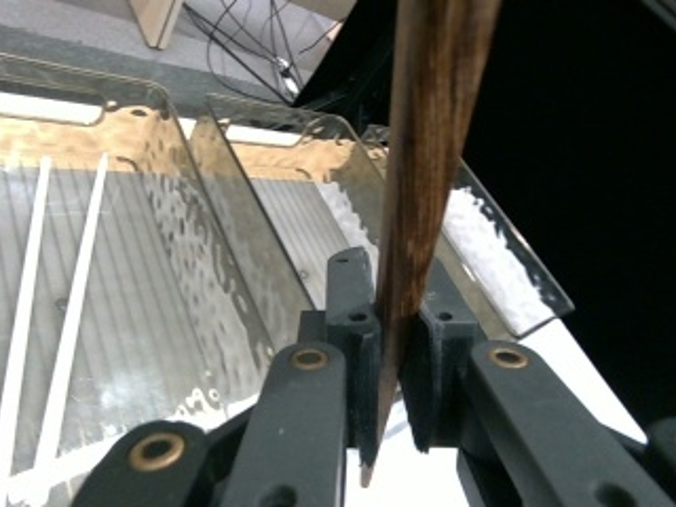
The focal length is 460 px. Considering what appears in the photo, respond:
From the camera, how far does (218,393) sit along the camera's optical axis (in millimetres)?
290

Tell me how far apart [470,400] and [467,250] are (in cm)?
52.5

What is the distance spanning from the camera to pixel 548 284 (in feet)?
1.679

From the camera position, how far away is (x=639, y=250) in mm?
1071

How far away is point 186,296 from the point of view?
12.44 inches

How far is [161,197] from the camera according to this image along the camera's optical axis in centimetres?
33.8

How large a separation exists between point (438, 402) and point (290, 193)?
40.2 centimetres

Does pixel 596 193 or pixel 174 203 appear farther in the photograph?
pixel 596 193

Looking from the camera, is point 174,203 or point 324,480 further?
point 174,203

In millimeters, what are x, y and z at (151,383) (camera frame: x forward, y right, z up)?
(273, -111, -78)

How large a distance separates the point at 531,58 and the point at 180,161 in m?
1.166

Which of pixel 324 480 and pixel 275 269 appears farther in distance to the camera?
pixel 275 269

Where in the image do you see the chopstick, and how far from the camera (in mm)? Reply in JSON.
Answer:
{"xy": [434, 127], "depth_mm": 55}

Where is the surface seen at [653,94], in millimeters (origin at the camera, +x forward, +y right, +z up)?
(1020, 713, 360)

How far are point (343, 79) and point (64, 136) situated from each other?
1.177 metres

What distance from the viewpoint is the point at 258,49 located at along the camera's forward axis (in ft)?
5.851

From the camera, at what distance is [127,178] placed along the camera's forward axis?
35.5 centimetres

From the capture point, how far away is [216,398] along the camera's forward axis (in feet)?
0.951
